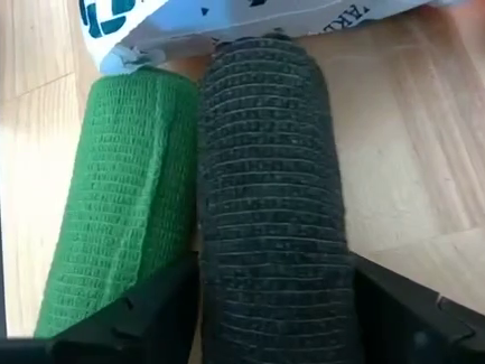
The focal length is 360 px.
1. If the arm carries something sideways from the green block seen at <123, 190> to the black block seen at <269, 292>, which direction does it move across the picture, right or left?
Right
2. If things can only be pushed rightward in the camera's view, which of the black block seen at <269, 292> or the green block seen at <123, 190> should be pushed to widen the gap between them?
The black block
